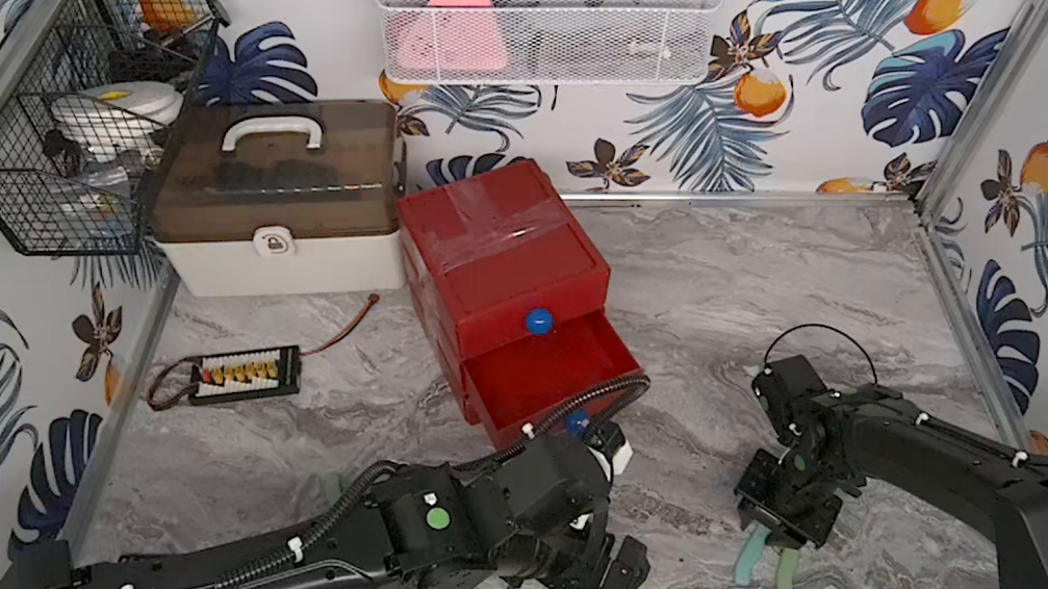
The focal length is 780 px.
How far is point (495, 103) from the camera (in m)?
1.143
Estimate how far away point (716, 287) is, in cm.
114.0
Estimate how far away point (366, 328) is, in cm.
108.4
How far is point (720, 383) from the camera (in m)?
1.031
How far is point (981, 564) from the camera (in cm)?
87.8
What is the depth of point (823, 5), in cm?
101.0
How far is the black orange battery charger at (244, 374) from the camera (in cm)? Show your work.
Opposite edges: (190, 381), (299, 368)
Physical size ≈ 14.2 cm
Size in pixels = √((299 − 190)² + (381 − 368)²) = 110 px
Distance = focal length × physical size / size in pixels = 780 × 14.2 / 110 = 100.7 cm
